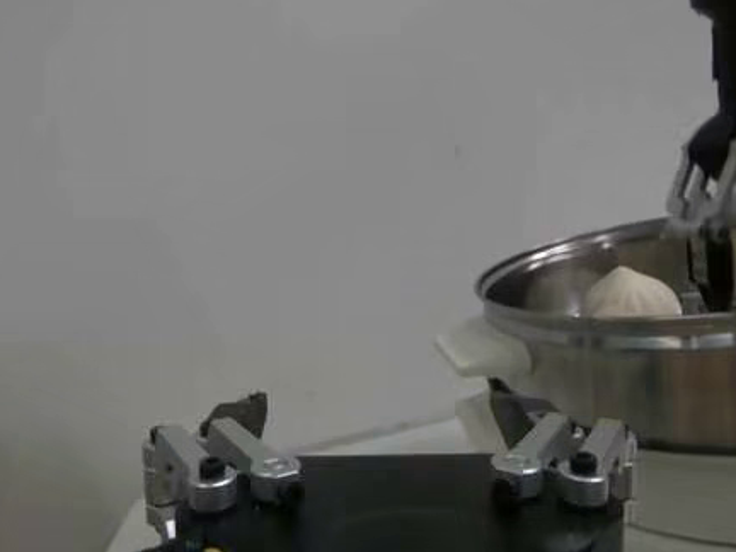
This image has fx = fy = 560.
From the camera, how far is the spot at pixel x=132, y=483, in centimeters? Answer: Approx. 70.0 cm.
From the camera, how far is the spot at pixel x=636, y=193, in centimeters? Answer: Approx. 69.9 cm.
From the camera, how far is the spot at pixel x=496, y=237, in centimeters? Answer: Approx. 69.1 cm.
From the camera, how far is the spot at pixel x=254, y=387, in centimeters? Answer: Approx. 69.5 cm.
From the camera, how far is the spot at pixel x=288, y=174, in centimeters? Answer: Approx. 65.3 cm.
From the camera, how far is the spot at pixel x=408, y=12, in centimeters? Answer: Approx. 63.5 cm.
